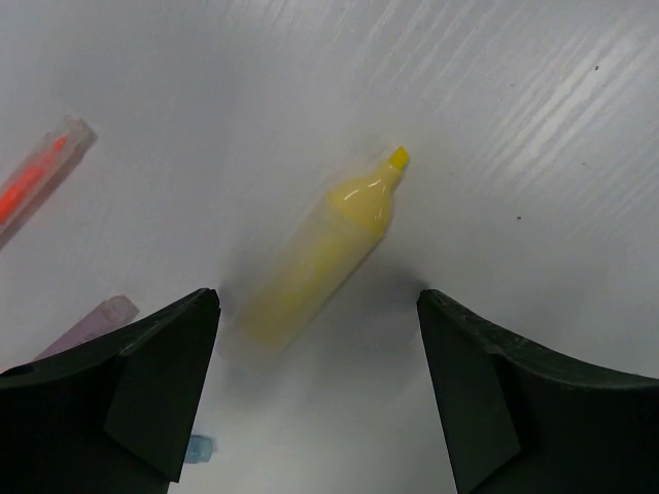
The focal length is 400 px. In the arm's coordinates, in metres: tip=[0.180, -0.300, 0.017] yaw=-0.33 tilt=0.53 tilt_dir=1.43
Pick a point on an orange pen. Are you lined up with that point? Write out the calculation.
Orange pen: at (41, 175)
Going straight down, the gripper lands at: (316, 296)
Gap right in the image ≈ -0.100 m
Gap up in the image ≈ 0.044 m
Image right, in the arm's axes = (cos(yaw), sin(yaw)) = (cos(-0.33), sin(-0.33)) = (0.946, -0.324)
Image up, in the arm's axes = (-sin(yaw), cos(yaw)) = (0.324, 0.946)
Move = gap right · image right + gap up · image up = -0.100 · (0.946, -0.324) + 0.044 · (0.324, 0.946) = (-0.080, 0.074) m
Goal = tip + move = (0.180, -0.300) + (-0.080, 0.074) = (0.100, -0.226) m
Length of the move = √((-0.080)² + 0.074²) = 0.109 m
Lined up (within 0.02 m)? 0.109 ≥ 0.02, so no
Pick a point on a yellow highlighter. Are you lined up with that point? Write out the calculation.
Yellow highlighter: at (319, 257)
Going straight down, the gripper lands at: (316, 296)
Gap right in the image ≈ 0.003 m
Gap up in the image ≈ 0.017 m
Image right, in the arm's axes = (cos(yaw), sin(yaw)) = (cos(-0.33), sin(-0.33)) = (0.946, -0.324)
Image up, in the arm's axes = (-sin(yaw), cos(yaw)) = (0.324, 0.946)
Move = gap right · image right + gap up · image up = 0.003 · (0.946, -0.324) + 0.017 · (0.324, 0.946) = (0.008, 0.015) m
Goal = tip + move = (0.180, -0.300) + (0.008, 0.015) = (0.188, -0.285) m
Length of the move = √(0.008² + 0.015²) = 0.017 m
Lined up (within 0.02 m)? 0.017 < 0.02, so yes
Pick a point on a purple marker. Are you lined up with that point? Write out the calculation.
Purple marker: at (88, 324)
Going straight down, the gripper lands at: (316, 296)
Gap right in the image ≈ -0.096 m
Gap up in the image ≈ -0.018 m
Image right, in the arm's axes = (cos(yaw), sin(yaw)) = (cos(-0.33), sin(-0.33)) = (0.946, -0.324)
Image up, in the arm's axes = (-sin(yaw), cos(yaw)) = (0.324, 0.946)
Move = gap right · image right + gap up · image up = -0.096 · (0.946, -0.324) + (-0.018) · (0.324, 0.946) = (-0.097, 0.014) m
Goal = tip + move = (0.180, -0.300) + (-0.097, 0.014) = (0.083, -0.286) m
Length of the move = √((-0.097)² + 0.014²) = 0.098 m
Lined up (within 0.02 m)? 0.098 ≥ 0.02, so no
